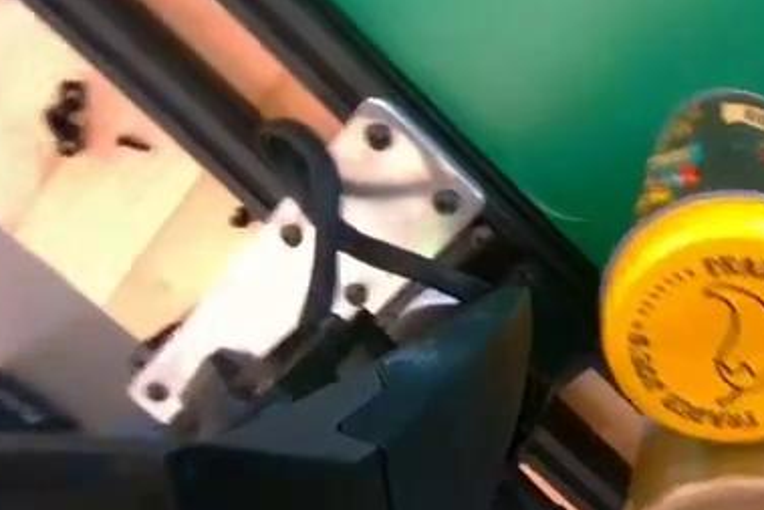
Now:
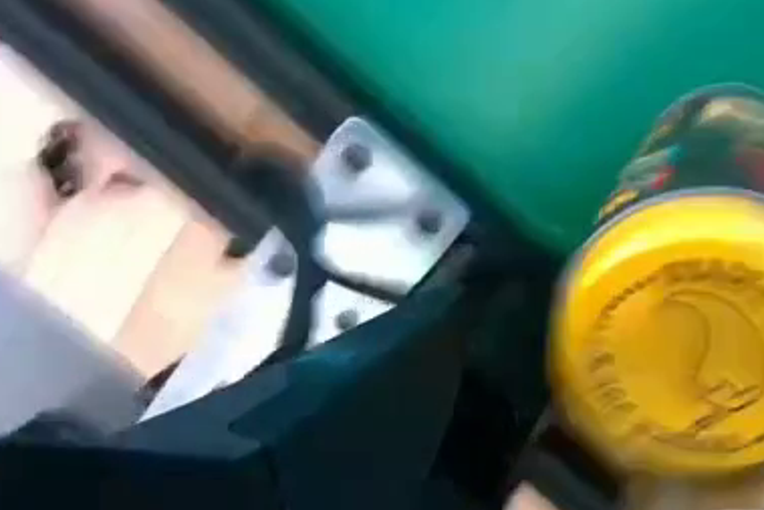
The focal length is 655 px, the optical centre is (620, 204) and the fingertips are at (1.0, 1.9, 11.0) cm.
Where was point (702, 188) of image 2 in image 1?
[730, 191]
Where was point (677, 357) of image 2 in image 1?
[707, 343]
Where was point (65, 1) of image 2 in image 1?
out of view
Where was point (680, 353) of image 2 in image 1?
[709, 340]
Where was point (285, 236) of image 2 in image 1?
[300, 209]
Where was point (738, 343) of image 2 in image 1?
[760, 333]
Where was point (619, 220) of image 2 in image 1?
[658, 217]
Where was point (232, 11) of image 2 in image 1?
out of view
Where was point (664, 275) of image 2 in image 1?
[700, 268]
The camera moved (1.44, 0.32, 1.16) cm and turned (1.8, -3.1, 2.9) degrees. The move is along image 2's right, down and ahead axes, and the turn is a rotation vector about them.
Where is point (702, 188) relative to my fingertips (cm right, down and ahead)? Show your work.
Same point in image 1: (730, 191)
Lens distortion: small
With the camera's turn undone = (730, 191) rotated by (-1.8, 3.1, -2.9) degrees = (766, 205)
Shift in x = 766 - 702 = 64 px
Pixels from centre = 766 - 620 = 146 px
Depth = (focal length · move right - pixels from centre · move ahead) / shift = (655 · 1.44 - 146 · 1.16) / 64 = (943.2 - 169.36) / 64 = 773.84 / 64 = 12.1 cm
Right of the camera = (x - centre x) · depth / focal length = (702 - 620) · 12.1 / 655 = 1.5 cm
Down from the camera = (y - centre y) · depth / focal length = (188 - 204) · 12.1 / 655 = -0.3 cm
From the fingertips = (right, down, depth) - fingertips = (1.5, -0.3, 12.1) - (1.0, 1.9, 11.0) = (0.5, -2.2, 1.1) cm
If I closed now, would that point be between the fingertips? no
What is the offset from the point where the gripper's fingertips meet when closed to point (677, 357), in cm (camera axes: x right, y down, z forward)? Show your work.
Same point in image 1: (707, 343)
Lens distortion: small
With the camera's turn undone = (707, 343) rotated by (-1.8, 3.1, -2.9) degrees = (752, 360)
Shift in x = 752 - 677 = 75 px
Pixels from centre = 752 - 620 = 132 px
Depth = (focal length · move right - pixels from centre · move ahead) / shift = (655 · 1.44 - 132 · 1.16) / 75 = (943.2 - 153.12) / 75 = 790.08 / 75 = 10.5 cm
Right of the camera = (x - centre x) · depth / focal length = (677 - 620) · 10.5 / 655 = 0.9 cm
Down from the camera = (y - centre y) · depth / focal length = (357 - 204) · 10.5 / 655 = 2.5 cm
From the fingertips = (right, down, depth) - fingertips = (0.9, 2.5, 10.5) - (1.0, 1.9, 11.0) = (-0.1, 0.6, -0.5) cm
If I closed now, would that point be between the fingertips? yes
